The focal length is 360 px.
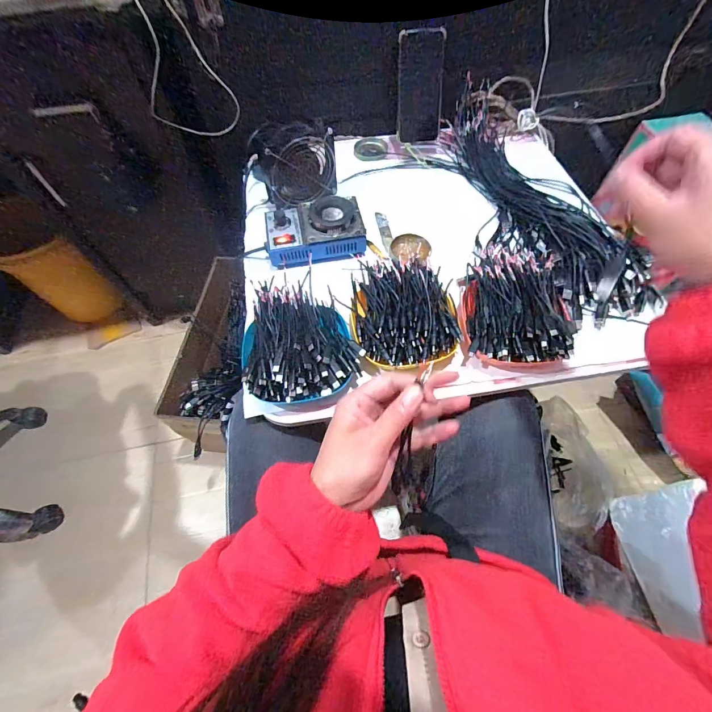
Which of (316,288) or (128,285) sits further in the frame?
(128,285)

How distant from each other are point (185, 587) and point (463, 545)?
0.306 m

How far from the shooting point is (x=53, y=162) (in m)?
0.697

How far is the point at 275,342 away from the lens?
1.420 feet

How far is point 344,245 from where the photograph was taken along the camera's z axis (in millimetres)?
549

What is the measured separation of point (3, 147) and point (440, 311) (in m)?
0.818

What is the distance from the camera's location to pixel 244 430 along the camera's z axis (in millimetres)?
462

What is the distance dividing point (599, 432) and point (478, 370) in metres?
0.709

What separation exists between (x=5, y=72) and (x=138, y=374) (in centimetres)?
73.7

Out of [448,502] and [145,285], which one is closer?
[448,502]

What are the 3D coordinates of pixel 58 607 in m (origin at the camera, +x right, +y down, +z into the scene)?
(-0.649, 0.548, 0.788)

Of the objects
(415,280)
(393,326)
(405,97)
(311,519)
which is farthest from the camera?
(405,97)

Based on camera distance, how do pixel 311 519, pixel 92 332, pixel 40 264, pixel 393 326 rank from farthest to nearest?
pixel 92 332
pixel 40 264
pixel 393 326
pixel 311 519

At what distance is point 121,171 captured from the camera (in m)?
0.783

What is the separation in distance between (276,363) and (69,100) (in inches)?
25.52

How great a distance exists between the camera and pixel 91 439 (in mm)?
1001

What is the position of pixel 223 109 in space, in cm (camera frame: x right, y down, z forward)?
(-23.4, -43.7, 64.0)

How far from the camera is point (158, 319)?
110.9 centimetres

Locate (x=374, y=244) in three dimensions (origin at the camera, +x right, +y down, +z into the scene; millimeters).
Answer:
(30, -181, 586)

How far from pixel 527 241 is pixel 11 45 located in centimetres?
81.7

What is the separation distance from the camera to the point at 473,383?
0.466 meters

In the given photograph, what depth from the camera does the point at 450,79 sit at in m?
0.674

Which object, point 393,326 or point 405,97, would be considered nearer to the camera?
point 393,326
